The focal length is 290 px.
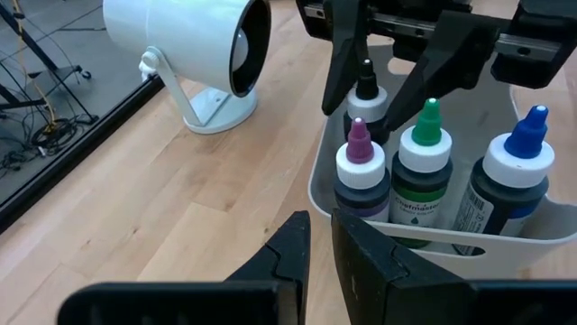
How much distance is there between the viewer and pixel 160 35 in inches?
11.22

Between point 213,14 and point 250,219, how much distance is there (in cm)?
19.5

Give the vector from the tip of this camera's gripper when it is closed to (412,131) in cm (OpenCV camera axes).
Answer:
(5.9, -3.8, 5.5)

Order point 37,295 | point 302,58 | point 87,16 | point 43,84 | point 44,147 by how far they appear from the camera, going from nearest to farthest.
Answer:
point 37,295 < point 302,58 < point 44,147 < point 43,84 < point 87,16

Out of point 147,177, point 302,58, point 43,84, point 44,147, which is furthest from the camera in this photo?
point 43,84

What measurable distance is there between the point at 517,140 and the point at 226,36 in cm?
24.0

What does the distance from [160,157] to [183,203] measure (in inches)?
3.69

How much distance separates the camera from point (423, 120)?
0.154 m

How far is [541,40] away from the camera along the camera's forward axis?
0.157 m

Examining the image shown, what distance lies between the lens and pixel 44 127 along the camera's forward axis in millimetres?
2139

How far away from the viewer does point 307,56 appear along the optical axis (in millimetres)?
459

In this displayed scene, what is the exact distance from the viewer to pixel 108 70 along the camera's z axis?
2626mm

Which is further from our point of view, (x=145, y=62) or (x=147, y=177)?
(x=147, y=177)

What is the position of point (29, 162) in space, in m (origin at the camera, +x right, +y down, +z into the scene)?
(-1.729, -0.016, 1.911)

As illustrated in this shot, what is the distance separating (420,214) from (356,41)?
12.1 centimetres

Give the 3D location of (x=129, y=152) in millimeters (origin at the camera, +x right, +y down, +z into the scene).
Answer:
(-215, -18, 386)

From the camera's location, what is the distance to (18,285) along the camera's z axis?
0.278 meters

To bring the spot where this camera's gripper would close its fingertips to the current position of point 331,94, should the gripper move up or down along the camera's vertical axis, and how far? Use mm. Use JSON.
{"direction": "up", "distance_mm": 67}

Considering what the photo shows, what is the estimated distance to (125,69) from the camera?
259.3 cm

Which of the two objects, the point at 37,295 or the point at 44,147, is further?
the point at 44,147

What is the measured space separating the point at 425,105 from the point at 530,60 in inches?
3.09

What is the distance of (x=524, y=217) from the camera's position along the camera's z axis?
152 millimetres

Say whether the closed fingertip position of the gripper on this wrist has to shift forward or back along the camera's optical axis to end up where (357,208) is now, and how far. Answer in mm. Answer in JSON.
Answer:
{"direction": "forward", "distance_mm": 60}

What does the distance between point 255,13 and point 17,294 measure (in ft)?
1.199

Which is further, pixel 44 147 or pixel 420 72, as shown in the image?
pixel 44 147

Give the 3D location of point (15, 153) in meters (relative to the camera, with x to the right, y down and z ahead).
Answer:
(-1.919, -0.080, 2.017)

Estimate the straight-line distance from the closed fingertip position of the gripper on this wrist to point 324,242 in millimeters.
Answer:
141
